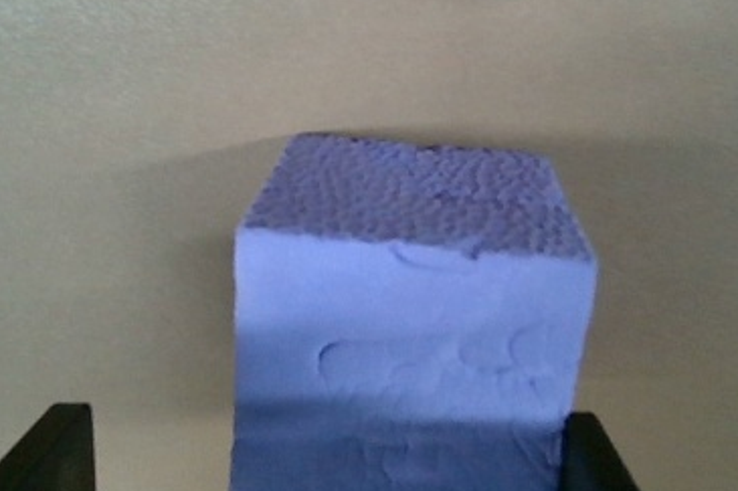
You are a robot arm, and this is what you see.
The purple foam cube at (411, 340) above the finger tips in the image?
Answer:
yes
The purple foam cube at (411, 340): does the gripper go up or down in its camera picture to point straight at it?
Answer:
up
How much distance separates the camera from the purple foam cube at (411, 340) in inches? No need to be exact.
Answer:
5
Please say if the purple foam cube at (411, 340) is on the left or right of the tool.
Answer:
right
